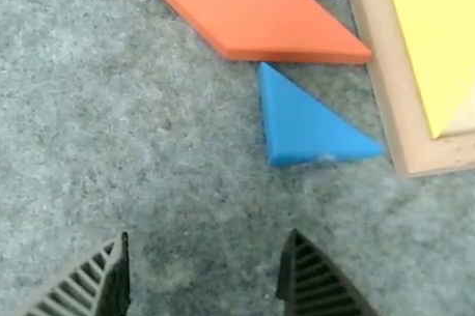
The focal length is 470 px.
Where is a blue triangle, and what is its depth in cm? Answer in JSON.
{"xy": [305, 123], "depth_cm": 14.7}
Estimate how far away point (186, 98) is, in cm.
16.0
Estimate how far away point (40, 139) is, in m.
0.158
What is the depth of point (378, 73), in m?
0.155
